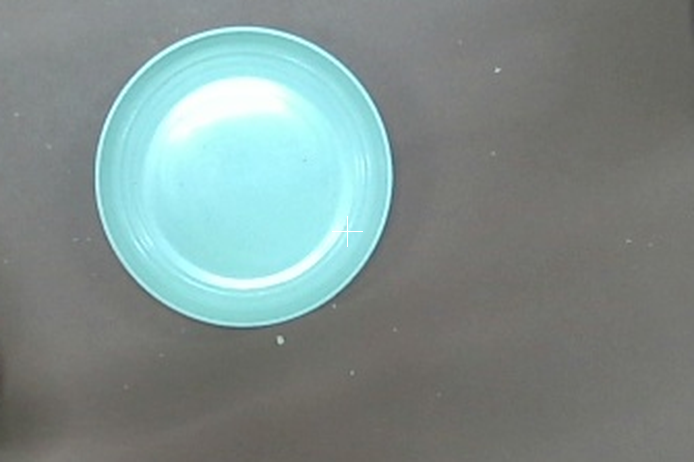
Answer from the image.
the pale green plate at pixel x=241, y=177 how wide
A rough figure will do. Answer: ~8 inches
